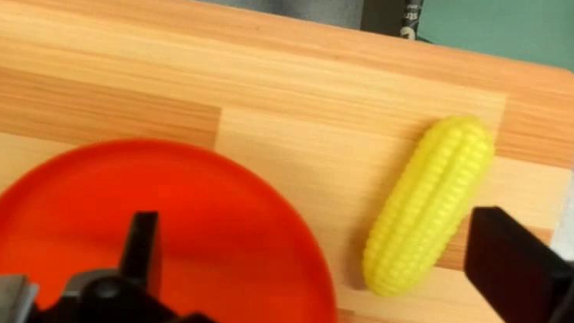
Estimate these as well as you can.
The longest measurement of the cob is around 9.7 cm.
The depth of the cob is 27.0 cm.
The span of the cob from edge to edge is 3.4 cm.
